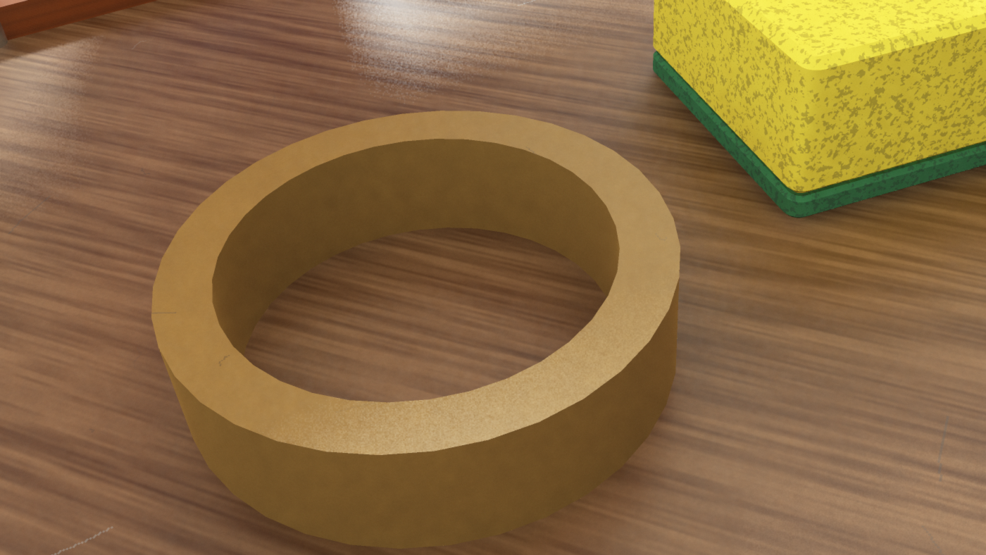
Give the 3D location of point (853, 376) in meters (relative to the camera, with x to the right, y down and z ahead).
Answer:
(0.067, 0.019, 0.211)

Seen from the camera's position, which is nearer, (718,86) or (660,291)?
(660,291)

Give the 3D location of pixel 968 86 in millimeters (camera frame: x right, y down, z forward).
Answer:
(101, -40, 238)

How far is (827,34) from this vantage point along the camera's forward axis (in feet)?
0.751

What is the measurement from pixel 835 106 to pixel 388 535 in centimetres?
12.4

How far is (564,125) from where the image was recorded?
0.283 metres

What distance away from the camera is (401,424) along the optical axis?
17.8 cm

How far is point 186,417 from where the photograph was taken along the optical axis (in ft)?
0.668

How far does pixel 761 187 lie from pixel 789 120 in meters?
0.024

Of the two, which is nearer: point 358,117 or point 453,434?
point 453,434

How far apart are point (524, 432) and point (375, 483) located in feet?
0.083

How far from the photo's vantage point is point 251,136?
0.954ft

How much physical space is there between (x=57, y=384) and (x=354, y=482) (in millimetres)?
81

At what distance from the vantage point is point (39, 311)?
0.244 meters

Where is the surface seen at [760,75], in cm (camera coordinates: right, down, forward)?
(5.7, -4.3, 24.1)

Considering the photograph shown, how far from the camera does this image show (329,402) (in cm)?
18.3

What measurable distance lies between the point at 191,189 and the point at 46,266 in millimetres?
39

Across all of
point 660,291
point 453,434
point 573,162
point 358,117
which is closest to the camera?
point 453,434

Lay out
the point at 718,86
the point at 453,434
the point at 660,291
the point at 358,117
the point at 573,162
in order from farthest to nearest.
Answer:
the point at 358,117 → the point at 718,86 → the point at 573,162 → the point at 660,291 → the point at 453,434

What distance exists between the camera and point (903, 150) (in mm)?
244

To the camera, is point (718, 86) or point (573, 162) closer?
point (573, 162)

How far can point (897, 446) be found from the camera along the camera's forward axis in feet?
0.648
